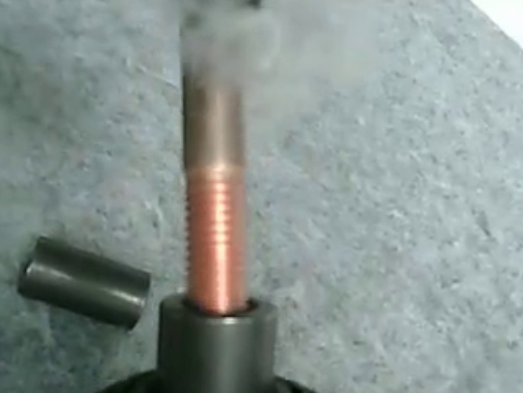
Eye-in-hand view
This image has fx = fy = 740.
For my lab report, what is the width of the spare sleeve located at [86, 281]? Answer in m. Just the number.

0.017

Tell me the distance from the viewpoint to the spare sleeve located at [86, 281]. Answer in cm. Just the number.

20.3

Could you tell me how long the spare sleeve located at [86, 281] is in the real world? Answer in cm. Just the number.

3.4

